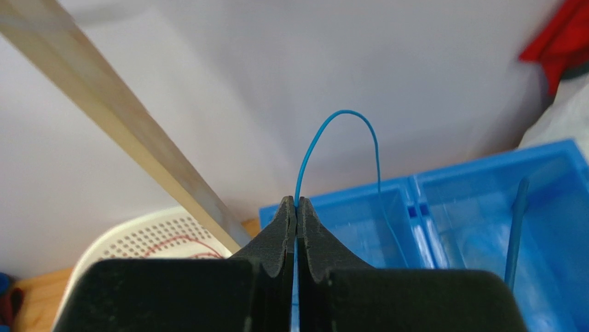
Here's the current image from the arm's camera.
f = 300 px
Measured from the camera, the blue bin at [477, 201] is 369 millimetres away.
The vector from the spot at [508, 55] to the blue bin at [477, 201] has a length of 172 millimetres.
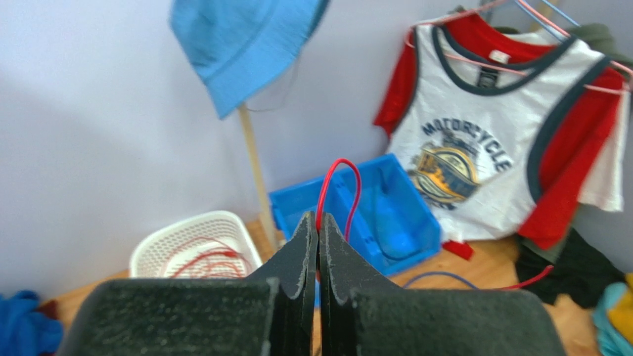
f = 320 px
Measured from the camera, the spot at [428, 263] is 718 millimetres away.
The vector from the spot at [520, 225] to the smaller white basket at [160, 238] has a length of 770 millimetres.
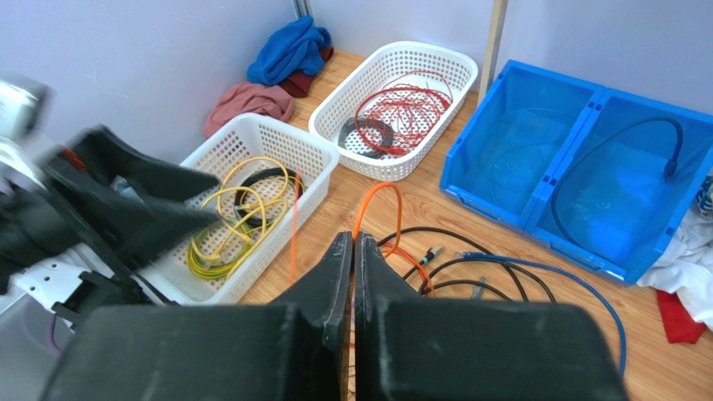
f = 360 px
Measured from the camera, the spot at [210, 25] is 789 millimetres away.
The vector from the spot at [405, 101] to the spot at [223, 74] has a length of 444 millimetres.
